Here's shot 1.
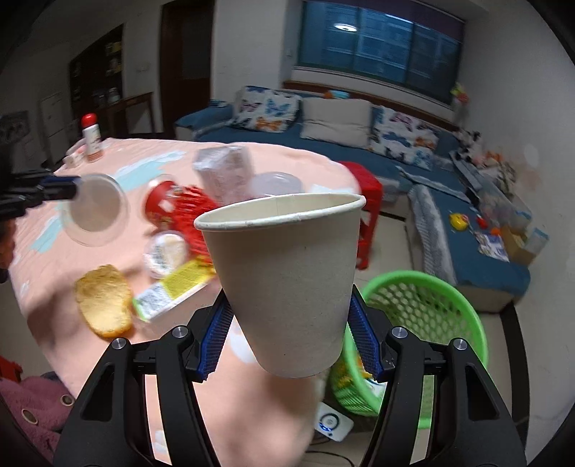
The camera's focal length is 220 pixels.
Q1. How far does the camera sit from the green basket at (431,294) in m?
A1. 0.34

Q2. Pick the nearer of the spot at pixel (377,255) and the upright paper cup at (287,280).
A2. upright paper cup at (287,280)

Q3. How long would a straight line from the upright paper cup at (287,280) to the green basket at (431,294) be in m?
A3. 0.39

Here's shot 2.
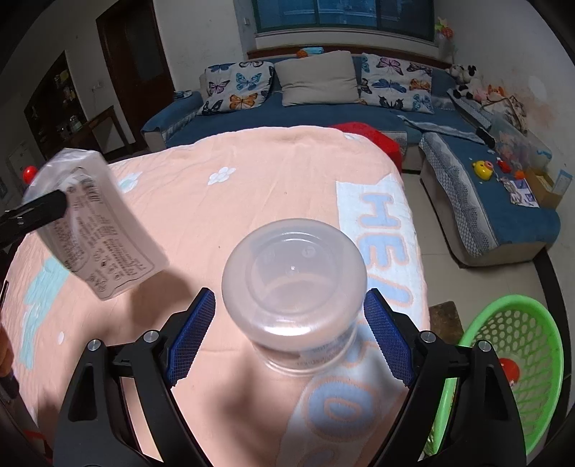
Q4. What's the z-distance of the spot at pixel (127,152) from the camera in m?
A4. 2.12

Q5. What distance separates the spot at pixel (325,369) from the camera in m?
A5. 0.14

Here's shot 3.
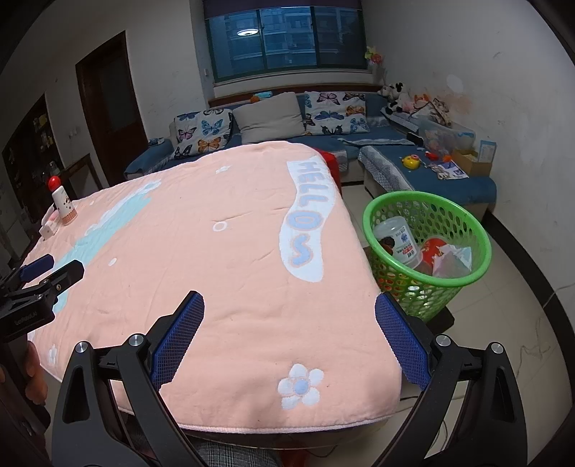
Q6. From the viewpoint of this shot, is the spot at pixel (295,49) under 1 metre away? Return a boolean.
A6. false

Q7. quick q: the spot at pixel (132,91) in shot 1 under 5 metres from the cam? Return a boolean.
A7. true

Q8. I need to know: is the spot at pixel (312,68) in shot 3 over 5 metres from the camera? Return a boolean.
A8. false

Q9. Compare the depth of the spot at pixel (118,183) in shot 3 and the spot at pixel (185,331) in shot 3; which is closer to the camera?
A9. spot at pixel (185,331) in shot 3

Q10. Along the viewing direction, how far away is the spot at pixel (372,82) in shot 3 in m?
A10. 2.26

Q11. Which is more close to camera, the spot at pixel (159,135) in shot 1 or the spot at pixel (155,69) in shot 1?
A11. spot at pixel (155,69) in shot 1

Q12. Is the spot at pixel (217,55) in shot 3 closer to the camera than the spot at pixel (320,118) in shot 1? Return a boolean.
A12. false

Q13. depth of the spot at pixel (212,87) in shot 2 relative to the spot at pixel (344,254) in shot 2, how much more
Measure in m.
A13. 1.31

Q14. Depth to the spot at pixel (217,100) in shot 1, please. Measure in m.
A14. 1.83

